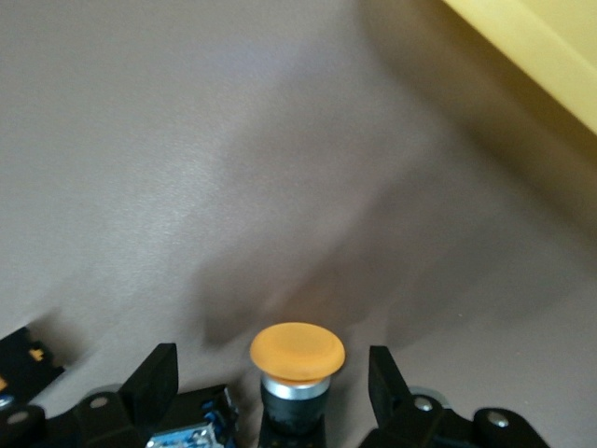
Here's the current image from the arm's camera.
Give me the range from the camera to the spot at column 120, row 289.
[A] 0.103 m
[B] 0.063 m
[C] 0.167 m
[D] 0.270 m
[C] 0.167 m
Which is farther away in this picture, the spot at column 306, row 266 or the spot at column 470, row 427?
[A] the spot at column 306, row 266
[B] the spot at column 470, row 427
[A] the spot at column 306, row 266
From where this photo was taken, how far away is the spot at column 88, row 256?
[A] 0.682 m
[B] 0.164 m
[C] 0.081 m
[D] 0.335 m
[B] 0.164 m
